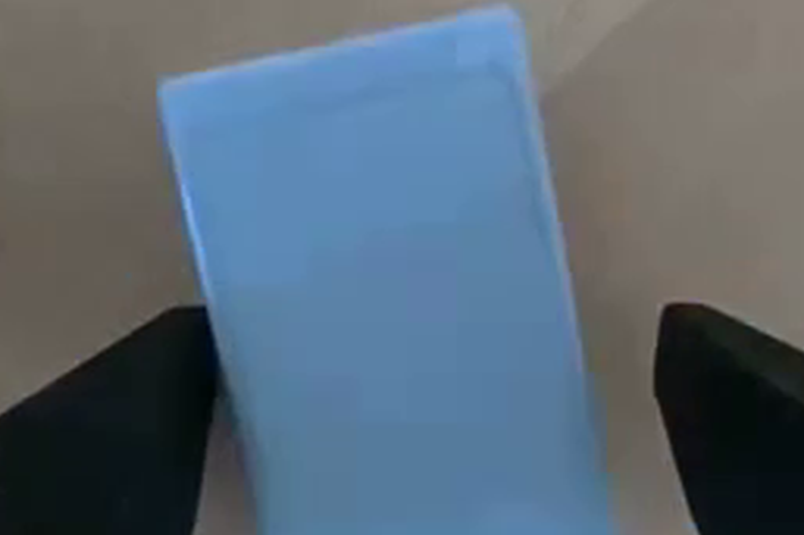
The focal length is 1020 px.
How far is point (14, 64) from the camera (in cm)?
10.3
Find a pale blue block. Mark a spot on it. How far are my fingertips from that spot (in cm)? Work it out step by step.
Where the fingertips would meet: at (452, 352), depth: about 10.9 cm
Pale blue block: at (361, 142), depth: about 9.6 cm
Forward = object depth - fingertip depth = 9.6 - 10.9 = -1.3 cm
Right of the fingertips: about -1.0 cm
Down from the fingertips: about -2.2 cm
Straight-line distance = sqrt(forward^2 + right^2 + down^2) = sqrt((-1.3)^2 + (-1.0)^2 + (-2.2)^2) = 2.7 cm
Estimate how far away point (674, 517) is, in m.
0.115
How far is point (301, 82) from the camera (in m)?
0.096
